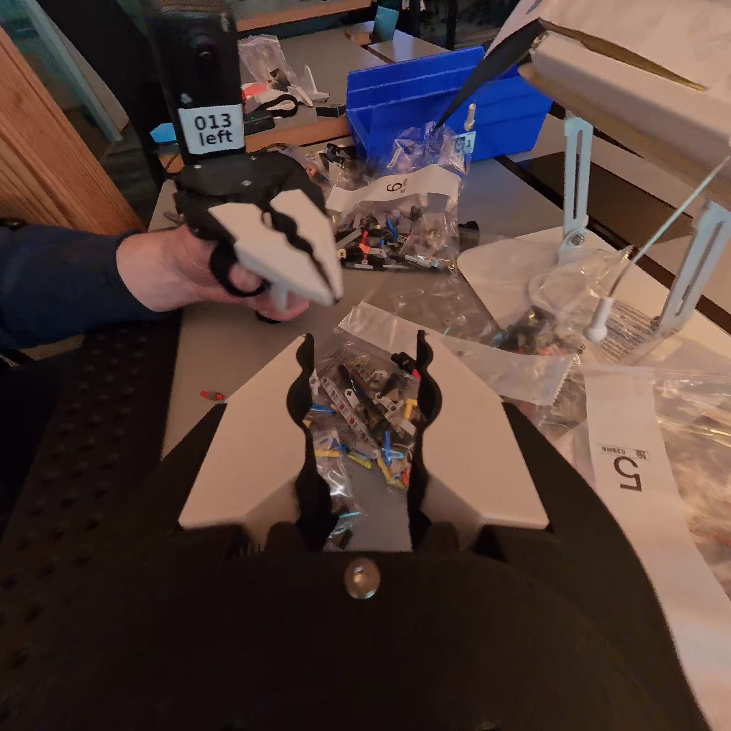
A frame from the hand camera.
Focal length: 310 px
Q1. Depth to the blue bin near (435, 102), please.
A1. approximately 424 millimeters

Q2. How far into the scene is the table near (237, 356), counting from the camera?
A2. approximately 317 millimeters

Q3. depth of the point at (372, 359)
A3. approximately 289 millimeters

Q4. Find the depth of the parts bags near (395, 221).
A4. approximately 383 millimeters

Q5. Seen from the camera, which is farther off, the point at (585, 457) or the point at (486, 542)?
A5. the point at (585, 457)

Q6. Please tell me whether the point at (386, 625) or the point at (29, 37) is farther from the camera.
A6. the point at (29, 37)

